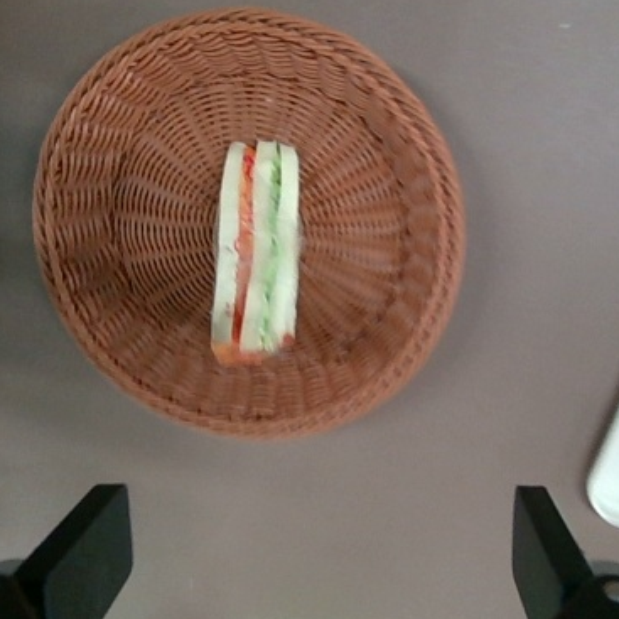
<question>What's the minimum gripper opening that fits around the round brown wicker basket?</question>
<answer>296 millimeters</answer>
<question>Which one is closer to the lens, the sandwich or the round brown wicker basket, in this image?</question>
<answer>the sandwich</answer>
